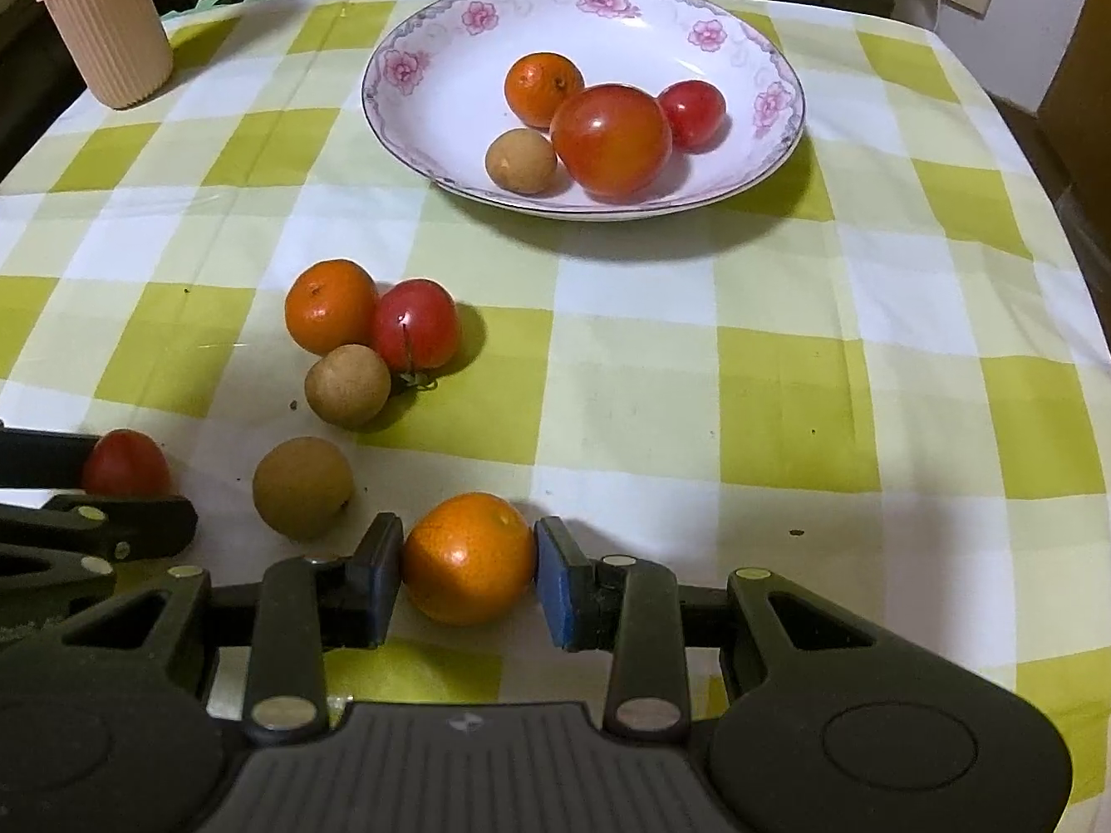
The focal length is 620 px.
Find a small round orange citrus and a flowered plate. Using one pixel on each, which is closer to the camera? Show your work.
Small round orange citrus: pixel (470, 554), depth ≈ 12.7 cm
Flowered plate: pixel (434, 100), depth ≈ 25.0 cm
Comparison: 12.7 < 25.0
Closer: small round orange citrus
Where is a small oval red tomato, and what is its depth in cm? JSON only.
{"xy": [125, 463], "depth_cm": 16.2}
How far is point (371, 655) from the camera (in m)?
0.156
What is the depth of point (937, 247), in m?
0.195
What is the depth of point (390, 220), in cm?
23.3
